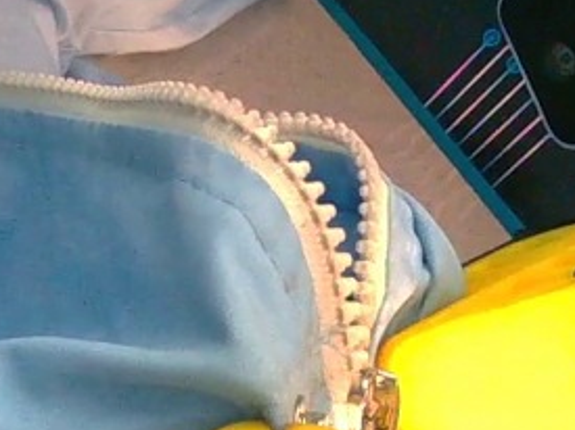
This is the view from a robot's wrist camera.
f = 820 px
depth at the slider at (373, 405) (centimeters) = 11.8
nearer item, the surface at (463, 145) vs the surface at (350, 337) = surface at (350, 337)
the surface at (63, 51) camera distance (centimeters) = 40.2
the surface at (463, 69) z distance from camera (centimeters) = 83.0
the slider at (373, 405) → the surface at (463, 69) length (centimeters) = 75.2
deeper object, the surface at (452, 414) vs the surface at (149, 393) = surface at (452, 414)
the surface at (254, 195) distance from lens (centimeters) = 10.8
